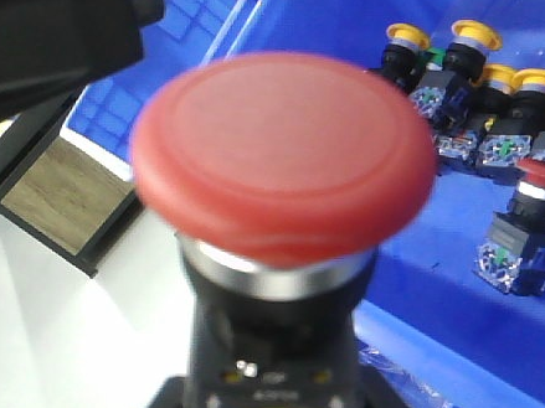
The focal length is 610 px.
- Do you know how wide the red button near 284,159 is? A rough figure will do.
- Approximately 4cm
